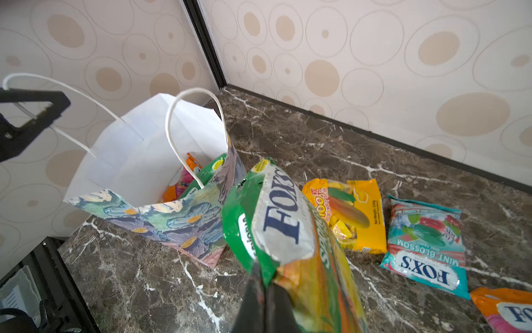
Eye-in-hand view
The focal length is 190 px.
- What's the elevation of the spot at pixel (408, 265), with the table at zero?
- It's 2.9 cm up.
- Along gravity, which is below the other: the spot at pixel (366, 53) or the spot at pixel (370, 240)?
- It's the spot at pixel (370, 240).
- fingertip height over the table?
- I'd estimate 33.2 cm.
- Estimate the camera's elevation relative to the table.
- It's 43.7 cm up.
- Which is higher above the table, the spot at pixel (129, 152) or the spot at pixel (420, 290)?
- It's the spot at pixel (129, 152).
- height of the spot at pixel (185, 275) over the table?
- It's 0.0 cm up.
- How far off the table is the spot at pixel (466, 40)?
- It's 22.7 cm up.
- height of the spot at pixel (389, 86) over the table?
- Its height is 11.8 cm.
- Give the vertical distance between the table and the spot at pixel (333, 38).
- Its height is 20.1 cm.
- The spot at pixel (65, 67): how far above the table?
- It's 27.3 cm up.
